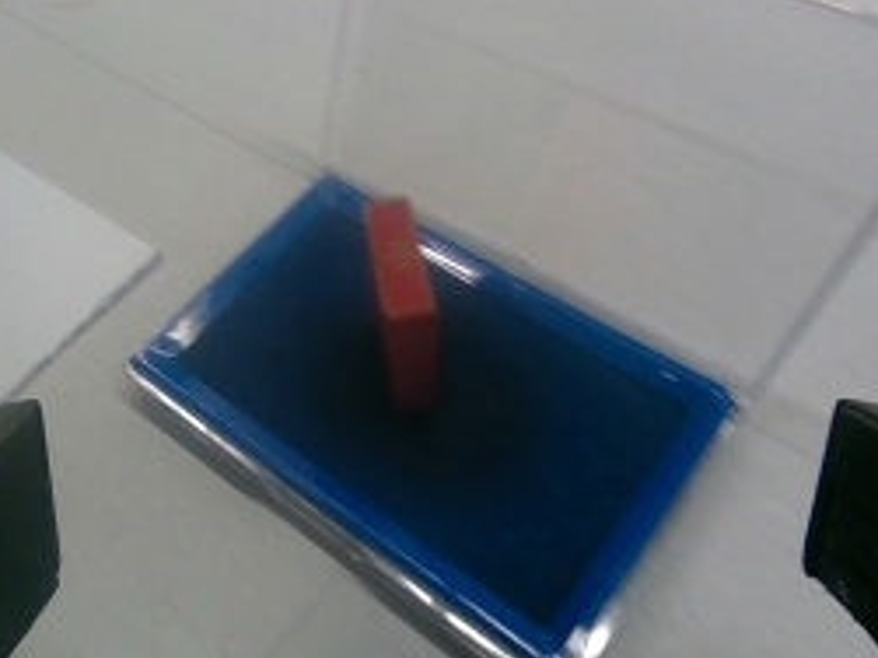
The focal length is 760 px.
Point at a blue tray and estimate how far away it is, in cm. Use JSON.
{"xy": [501, 495], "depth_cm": 17.7}
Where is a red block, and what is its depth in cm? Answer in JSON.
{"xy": [400, 267], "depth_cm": 16.4}
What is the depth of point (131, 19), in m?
0.31
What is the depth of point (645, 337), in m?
0.21
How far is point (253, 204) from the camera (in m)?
0.25
